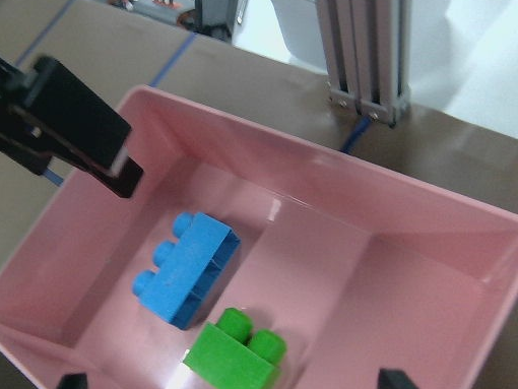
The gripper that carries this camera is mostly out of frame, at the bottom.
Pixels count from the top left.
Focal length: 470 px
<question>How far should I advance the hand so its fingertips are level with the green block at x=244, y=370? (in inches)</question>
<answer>Around 7.4 inches</answer>
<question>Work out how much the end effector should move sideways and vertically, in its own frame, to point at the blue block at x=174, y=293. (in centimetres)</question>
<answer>Left by 3.1 centimetres and down by 3.2 centimetres</answer>
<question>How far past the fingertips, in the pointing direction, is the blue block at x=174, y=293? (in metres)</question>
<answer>Around 0.235 metres</answer>
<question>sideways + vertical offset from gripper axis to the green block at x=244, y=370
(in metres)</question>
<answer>Right by 0.024 metres and down by 0.078 metres</answer>
